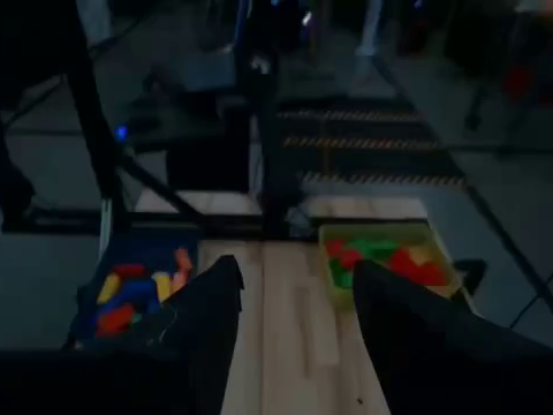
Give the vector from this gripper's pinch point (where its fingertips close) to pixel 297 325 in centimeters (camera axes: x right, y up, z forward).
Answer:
(3.3, -20.4, 59.7)

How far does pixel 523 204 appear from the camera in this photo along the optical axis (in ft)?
8.310

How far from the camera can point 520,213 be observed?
244.9 centimetres

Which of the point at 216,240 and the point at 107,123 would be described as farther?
the point at 216,240

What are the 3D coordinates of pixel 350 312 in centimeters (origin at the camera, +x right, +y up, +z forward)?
(14.5, -20.7, 73.6)

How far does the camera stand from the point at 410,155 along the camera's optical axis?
2936 mm

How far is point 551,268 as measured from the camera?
2.082 m

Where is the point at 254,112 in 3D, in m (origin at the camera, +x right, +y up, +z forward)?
(-0.048, 0.202, 0.797)

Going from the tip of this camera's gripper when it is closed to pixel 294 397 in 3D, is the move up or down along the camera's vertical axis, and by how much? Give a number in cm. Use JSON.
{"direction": "down", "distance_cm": 28.7}

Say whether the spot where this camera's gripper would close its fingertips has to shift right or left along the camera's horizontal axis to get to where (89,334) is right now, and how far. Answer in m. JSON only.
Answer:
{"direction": "left", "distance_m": 0.322}

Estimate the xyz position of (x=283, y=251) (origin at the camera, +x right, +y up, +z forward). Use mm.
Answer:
(16, -102, 857)

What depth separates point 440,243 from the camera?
824 mm

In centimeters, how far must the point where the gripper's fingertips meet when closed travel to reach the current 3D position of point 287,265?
72.4

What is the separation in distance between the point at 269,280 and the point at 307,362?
0.194 m

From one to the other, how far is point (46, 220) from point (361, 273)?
937mm

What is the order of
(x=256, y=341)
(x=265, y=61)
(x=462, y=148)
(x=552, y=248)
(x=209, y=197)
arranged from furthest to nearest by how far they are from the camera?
(x=462, y=148), (x=552, y=248), (x=209, y=197), (x=265, y=61), (x=256, y=341)

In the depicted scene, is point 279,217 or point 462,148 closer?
point 279,217

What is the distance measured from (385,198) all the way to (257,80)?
0.477 meters

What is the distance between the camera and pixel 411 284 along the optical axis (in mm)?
88

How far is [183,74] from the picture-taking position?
1246mm

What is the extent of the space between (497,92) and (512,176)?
3.448 feet

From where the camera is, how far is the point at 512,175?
2.820m

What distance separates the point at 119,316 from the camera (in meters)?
0.647

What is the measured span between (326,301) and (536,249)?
6.587 ft

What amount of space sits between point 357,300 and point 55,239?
3.005 ft

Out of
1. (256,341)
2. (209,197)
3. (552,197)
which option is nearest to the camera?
(256,341)

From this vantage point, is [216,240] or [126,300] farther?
[216,240]
